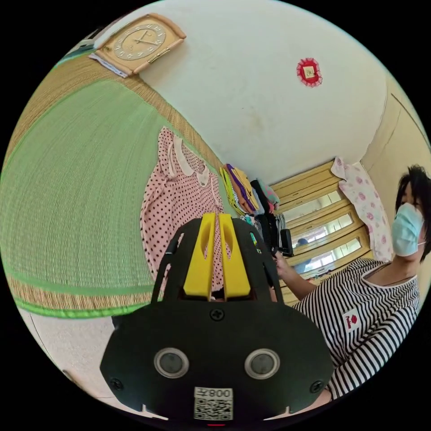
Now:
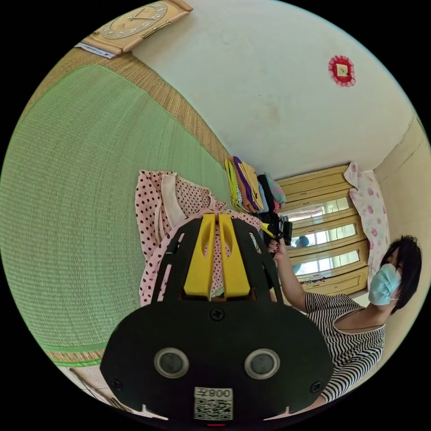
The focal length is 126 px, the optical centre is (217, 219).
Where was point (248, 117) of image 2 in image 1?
[235, 128]
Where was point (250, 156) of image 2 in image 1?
[241, 163]
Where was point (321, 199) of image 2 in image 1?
[313, 196]
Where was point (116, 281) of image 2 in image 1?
[136, 234]
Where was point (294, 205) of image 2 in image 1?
[288, 206]
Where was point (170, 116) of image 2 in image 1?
[173, 129]
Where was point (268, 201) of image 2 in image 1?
[263, 204]
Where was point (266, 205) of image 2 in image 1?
[262, 207]
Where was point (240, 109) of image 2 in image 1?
[228, 122]
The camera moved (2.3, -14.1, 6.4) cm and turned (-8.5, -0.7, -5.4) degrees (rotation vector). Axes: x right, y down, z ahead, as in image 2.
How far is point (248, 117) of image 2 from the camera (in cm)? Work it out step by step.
Match in image 1: (235, 128)
Lens distortion: too large to triangulate
Depth ≈ 68.5 cm
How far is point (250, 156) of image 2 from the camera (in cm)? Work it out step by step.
Match in image 1: (241, 163)
Lens distortion: too large to triangulate
Depth ≈ 116.6 cm
